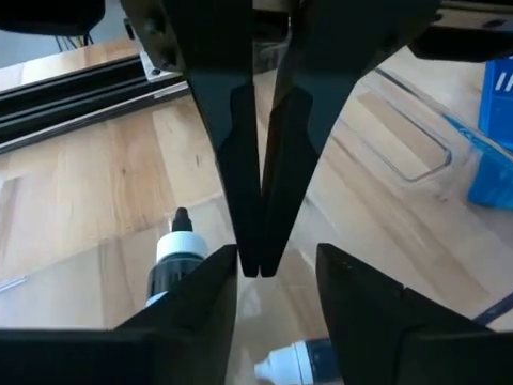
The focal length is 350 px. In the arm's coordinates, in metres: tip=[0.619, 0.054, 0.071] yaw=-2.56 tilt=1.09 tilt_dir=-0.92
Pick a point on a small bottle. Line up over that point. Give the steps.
Small bottle: at (299, 364)
Spot straight below the gripper: (280, 256)
Error right in the image ~ 0.004 m
Error up in the image ~ -0.014 m
Image right, in the arm's axes = (cos(yaw), sin(yaw)) = (cos(-2.56), sin(-2.56)) = (-0.836, -0.549)
Image up, in the arm's axes = (-sin(yaw), cos(yaw)) = (0.549, -0.836)
Move = error right * image right + error up * image up = 0.004 * (-0.836, -0.549) + (-0.014) * (0.549, -0.836) = (-0.011, 0.010) m
Target = tip + move = (0.619, 0.054) + (-0.011, 0.010) = (0.608, 0.064) m
Length of the move = sqrt((-0.011)**2 + 0.010**2) = 0.015 m
Lined up before moving (within 0.02 m)? 0.015 < 0.02, so yes
